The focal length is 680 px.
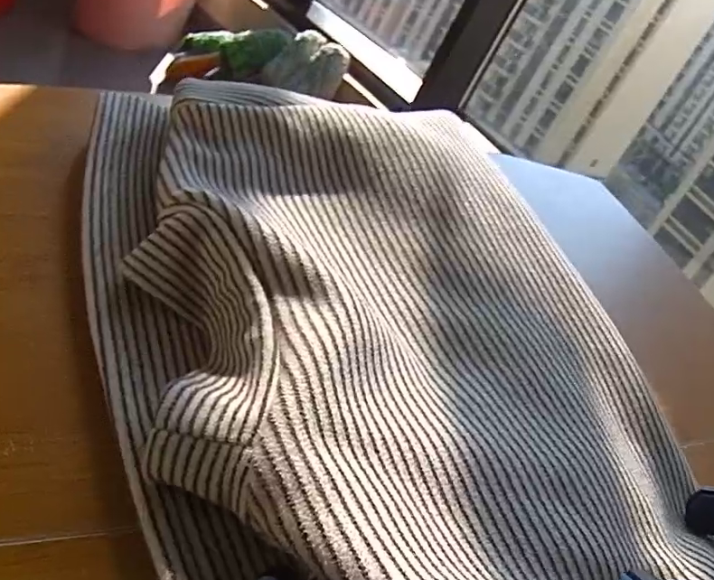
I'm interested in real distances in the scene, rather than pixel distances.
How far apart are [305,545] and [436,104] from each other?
51.58 inches

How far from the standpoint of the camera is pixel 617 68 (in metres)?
1.12

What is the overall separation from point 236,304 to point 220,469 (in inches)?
2.20

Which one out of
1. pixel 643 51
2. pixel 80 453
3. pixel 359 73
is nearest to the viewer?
pixel 80 453

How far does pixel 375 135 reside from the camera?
0.27 m

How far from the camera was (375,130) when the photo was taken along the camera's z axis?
0.883ft

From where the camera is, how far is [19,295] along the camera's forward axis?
20.3 cm

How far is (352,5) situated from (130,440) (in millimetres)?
1678

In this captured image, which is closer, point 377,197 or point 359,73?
point 377,197

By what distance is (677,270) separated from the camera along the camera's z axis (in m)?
0.44

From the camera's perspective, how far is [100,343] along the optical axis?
195mm

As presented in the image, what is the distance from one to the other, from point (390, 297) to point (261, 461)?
7.8 cm

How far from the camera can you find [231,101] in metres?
0.27

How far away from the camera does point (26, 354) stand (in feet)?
0.61

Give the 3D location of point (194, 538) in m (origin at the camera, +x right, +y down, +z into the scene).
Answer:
(-0.042, 0.060, 0.156)

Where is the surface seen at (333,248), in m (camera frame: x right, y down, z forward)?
(-0.008, -0.014, 0.222)

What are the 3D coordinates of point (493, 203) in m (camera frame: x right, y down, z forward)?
(0.049, -0.033, 0.244)

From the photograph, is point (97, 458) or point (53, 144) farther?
point (53, 144)

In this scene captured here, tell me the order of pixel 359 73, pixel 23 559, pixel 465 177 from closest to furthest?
1. pixel 23 559
2. pixel 465 177
3. pixel 359 73

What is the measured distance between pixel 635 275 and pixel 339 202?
232 mm

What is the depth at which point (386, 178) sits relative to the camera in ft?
0.84

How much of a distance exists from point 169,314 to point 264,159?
2.96 inches
